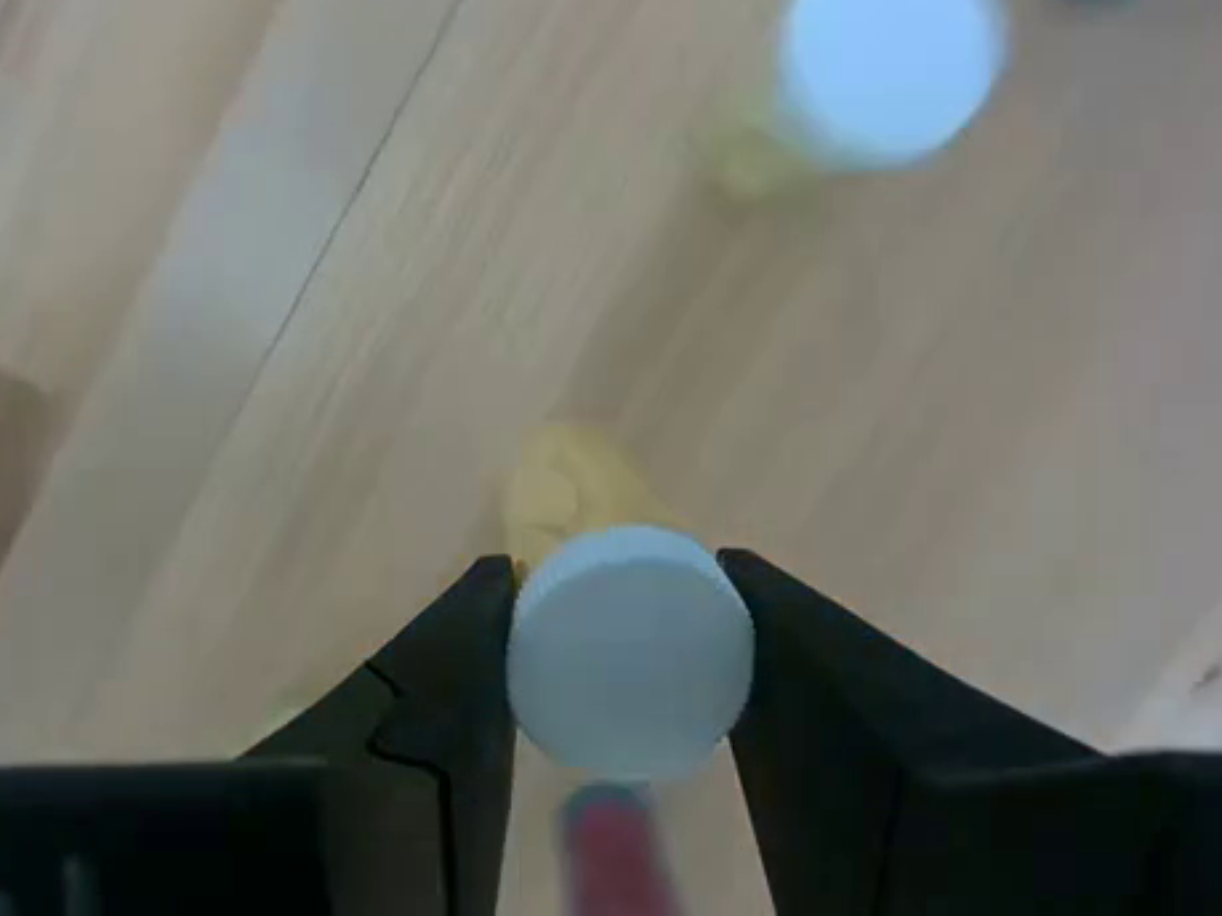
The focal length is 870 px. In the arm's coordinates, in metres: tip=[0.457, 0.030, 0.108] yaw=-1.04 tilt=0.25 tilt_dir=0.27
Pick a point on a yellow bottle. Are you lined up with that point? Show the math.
Yellow bottle: pixel (632, 653)
Where the gripper would land: (610, 595)
Error right in the picture ≈ -0.001 m
Error up in the picture ≈ 0.001 m
Picture right, in the arm's axes = (cos(yaw), sin(yaw)) = (cos(-1.04), sin(-1.04)) = (0.506, -0.862)
Picture up, in the arm's axes = (-sin(yaw), cos(yaw)) = (0.862, 0.506)
Move = error right × picture right + error up × picture up = -0.001 × (0.506, -0.862) + 0.001 × (0.862, 0.506) = (0.000, 0.001) m
Goal = tip + move = (0.457, 0.030) + (0.000, 0.001) = (0.457, 0.031) m
Length of the move = √(0.000² + 0.001²) = 0.001 m
Lined up (within 0.02 m)? 0.001 < 0.02, so yes
